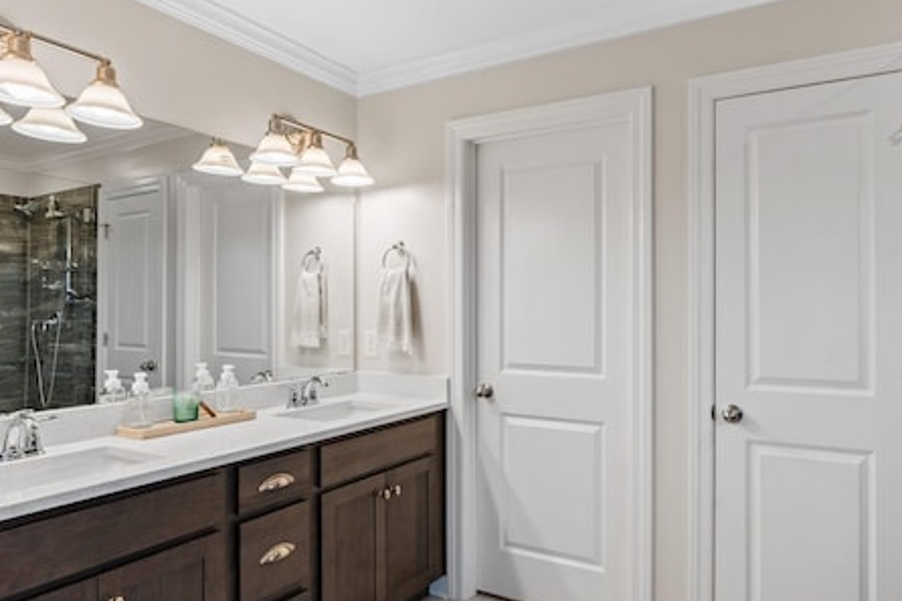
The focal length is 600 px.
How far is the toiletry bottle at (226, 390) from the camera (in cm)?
235.5
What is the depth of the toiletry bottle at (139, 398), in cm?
203.7
